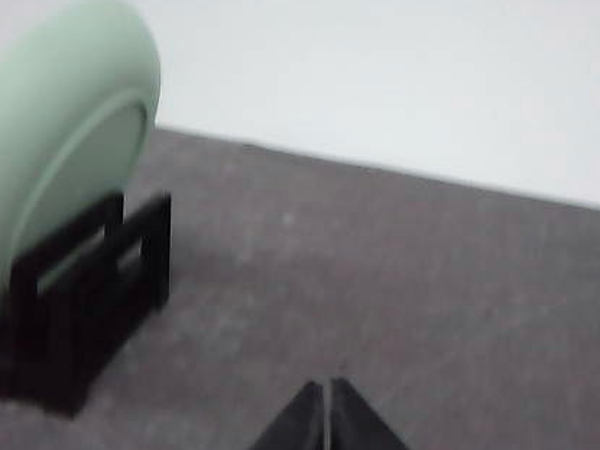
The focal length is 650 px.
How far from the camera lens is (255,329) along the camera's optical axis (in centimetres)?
41.9

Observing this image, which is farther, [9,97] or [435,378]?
[435,378]

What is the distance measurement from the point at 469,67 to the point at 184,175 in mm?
312

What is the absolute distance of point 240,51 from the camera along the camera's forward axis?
0.718 m

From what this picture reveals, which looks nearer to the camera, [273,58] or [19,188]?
[19,188]

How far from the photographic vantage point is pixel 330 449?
4.26 inches

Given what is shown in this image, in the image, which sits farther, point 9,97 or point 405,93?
point 405,93

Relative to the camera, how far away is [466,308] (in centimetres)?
47.4

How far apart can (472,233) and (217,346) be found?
30.1 cm

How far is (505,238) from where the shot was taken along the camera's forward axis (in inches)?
23.65

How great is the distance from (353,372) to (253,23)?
443mm

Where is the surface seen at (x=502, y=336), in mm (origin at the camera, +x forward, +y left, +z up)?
(446, -140, -77)

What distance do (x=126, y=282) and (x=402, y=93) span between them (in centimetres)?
42.7

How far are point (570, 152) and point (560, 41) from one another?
0.388 feet

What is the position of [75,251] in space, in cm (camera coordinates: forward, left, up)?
(36.1, 12.1, -1.4)

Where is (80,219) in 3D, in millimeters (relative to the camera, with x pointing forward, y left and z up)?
(361, 119, 3)

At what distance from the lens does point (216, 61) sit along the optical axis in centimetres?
72.9

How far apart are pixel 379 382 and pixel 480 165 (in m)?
0.403

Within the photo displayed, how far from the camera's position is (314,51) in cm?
70.3

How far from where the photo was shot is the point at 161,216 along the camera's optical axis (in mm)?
397

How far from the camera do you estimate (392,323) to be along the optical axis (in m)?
0.443

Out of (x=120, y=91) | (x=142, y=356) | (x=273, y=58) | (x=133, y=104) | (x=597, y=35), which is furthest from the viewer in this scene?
(x=273, y=58)

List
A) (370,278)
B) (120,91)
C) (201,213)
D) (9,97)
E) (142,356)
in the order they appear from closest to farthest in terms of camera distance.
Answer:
(9,97)
(120,91)
(142,356)
(370,278)
(201,213)
